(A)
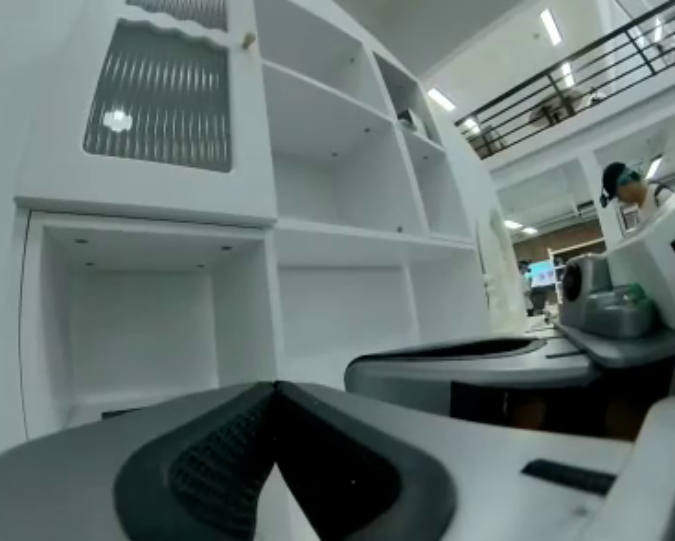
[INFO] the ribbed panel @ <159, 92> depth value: 27.8 cm
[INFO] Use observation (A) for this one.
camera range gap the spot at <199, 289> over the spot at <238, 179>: 18.3 cm
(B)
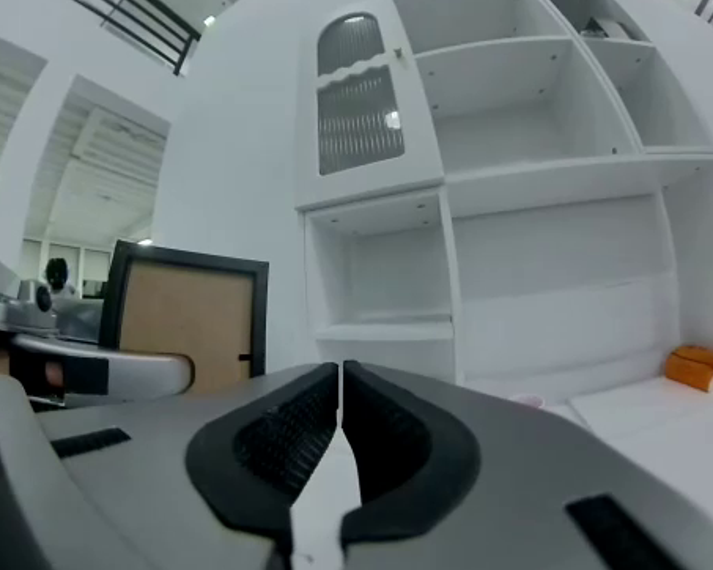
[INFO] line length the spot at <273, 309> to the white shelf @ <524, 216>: 86.7 cm
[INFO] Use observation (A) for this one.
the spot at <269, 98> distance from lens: 52.4 cm
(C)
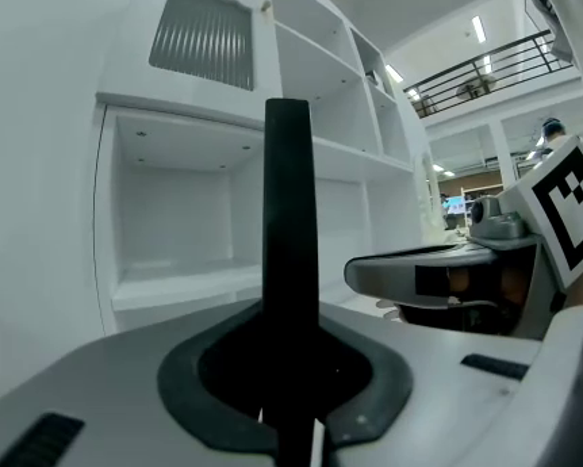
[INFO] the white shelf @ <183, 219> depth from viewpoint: 47.3 cm
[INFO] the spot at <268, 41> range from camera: 31.6 cm
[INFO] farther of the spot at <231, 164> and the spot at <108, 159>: the spot at <231, 164>
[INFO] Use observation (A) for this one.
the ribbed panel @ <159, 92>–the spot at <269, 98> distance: 29.6 cm
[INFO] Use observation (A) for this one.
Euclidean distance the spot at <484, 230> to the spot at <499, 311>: 51.2 cm
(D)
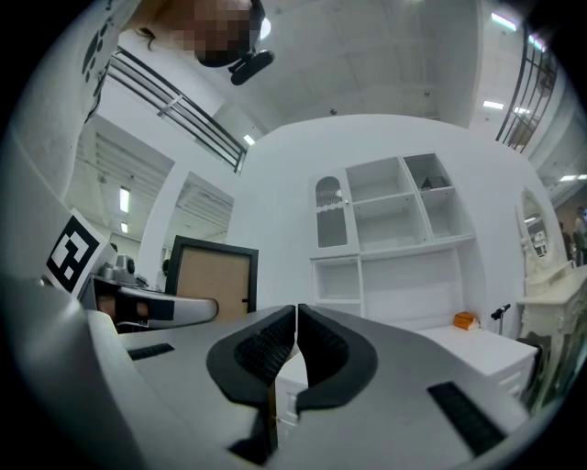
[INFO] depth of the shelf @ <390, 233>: 91.8 cm
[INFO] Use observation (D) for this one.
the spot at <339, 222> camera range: 86.6 cm
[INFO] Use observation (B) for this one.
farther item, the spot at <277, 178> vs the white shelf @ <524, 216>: the spot at <277, 178>
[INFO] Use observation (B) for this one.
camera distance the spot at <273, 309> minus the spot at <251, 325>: 69.9 cm
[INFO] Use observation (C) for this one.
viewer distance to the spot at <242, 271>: 41.0 cm
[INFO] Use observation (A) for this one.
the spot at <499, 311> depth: 160.8 cm
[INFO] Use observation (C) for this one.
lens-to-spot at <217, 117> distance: 26.9 cm
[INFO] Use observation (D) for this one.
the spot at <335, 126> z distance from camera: 148.7 cm
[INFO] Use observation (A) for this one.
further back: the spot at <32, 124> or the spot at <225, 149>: the spot at <225, 149>
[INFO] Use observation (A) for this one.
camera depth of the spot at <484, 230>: 175.5 cm
